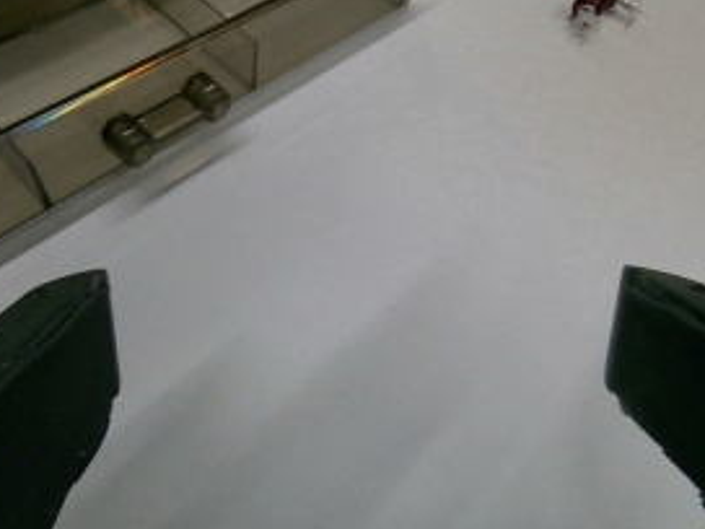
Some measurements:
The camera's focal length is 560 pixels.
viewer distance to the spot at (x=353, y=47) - 197 millimetres
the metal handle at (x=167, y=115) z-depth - 144 millimetres
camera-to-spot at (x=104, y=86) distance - 127 millimetres
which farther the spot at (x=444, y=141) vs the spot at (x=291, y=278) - The spot at (x=444, y=141)
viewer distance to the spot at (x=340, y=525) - 116 millimetres
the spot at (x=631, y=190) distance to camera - 181 millimetres
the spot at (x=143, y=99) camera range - 139 millimetres
